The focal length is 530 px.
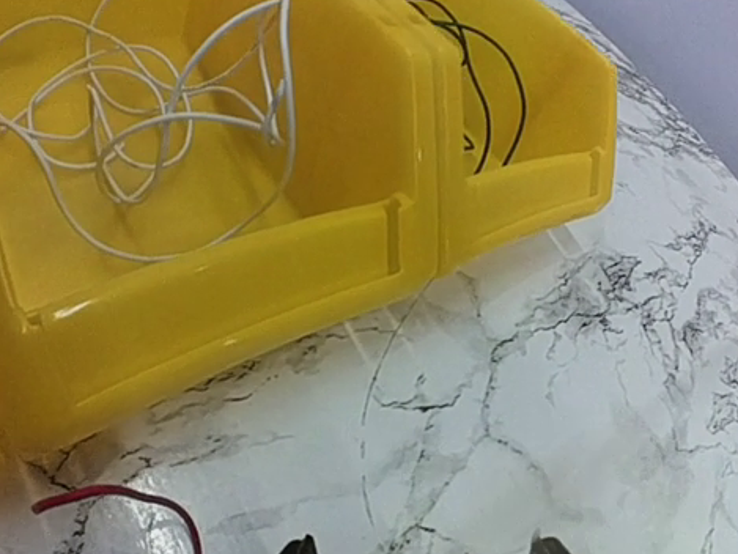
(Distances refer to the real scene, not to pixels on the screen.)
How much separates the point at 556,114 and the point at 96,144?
190mm

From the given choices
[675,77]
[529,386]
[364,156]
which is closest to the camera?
[364,156]

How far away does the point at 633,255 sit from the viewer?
263 millimetres

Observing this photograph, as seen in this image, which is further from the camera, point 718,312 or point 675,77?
point 675,77

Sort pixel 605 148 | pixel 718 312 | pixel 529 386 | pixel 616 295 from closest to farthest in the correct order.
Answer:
1. pixel 529 386
2. pixel 605 148
3. pixel 616 295
4. pixel 718 312

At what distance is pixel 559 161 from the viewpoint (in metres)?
0.20

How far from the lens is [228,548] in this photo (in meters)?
0.12

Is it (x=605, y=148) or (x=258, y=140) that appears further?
(x=605, y=148)

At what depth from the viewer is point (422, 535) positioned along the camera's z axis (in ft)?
0.45

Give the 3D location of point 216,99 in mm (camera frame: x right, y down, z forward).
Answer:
(-63, -71, 202)

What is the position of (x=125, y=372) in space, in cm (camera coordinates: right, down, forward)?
(-5.0, 1.9, 9.9)

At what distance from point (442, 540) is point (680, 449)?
0.13 meters

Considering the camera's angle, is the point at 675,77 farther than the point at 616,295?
Yes

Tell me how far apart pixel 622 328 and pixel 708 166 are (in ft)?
1.00

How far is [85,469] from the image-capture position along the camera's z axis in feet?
0.38

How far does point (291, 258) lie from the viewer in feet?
0.40

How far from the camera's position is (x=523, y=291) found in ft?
0.69

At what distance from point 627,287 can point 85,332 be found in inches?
9.37

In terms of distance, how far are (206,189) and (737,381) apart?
11.04 inches

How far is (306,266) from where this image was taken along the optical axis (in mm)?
126

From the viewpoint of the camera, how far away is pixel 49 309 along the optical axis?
88 millimetres

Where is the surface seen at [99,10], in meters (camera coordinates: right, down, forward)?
(-0.110, -0.106, 0.177)

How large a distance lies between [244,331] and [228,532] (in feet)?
0.17
